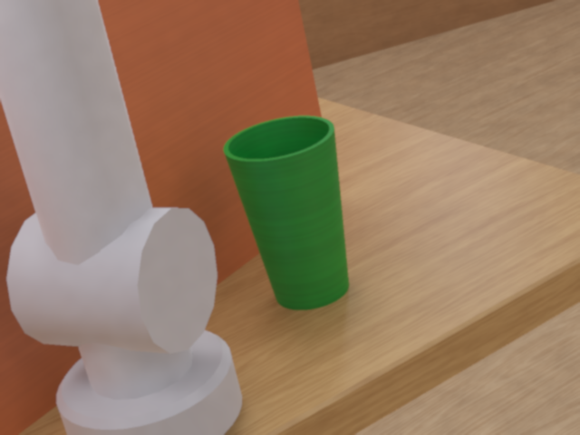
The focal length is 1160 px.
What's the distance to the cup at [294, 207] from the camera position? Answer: About 0.682m.
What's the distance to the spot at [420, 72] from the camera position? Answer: About 3.337m.
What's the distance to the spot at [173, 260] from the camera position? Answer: About 0.579m.
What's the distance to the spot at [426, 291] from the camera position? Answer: About 0.711m.
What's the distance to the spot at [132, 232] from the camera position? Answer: About 0.565m.
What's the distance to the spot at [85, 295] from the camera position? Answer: About 0.567m.
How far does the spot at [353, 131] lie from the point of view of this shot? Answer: About 0.977m.
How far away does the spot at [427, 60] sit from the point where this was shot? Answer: About 3.419m.
